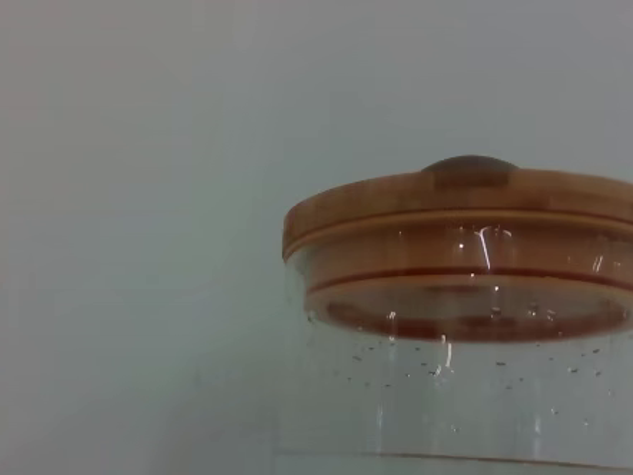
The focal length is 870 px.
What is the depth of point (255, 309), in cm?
44.6
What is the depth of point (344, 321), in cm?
31.3
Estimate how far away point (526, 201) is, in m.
0.27
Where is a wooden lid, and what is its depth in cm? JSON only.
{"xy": [470, 249], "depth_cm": 27.7}
